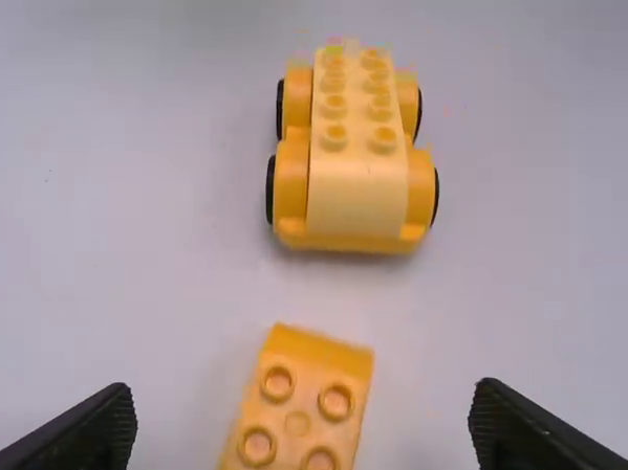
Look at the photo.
(1) Camera-to-yellow assembly at pixel (351,187) range?
[A] 20 cm
[B] 30 cm
[C] 13 cm
[D] 9 cm
Solution: C
(2) Gripper needs to face the yellow assembly at pixel (351,187). What's the shift across and up/down?
[A] right 2 cm and down 3 cm
[B] right 2 cm and up 3 cm
Solution: B
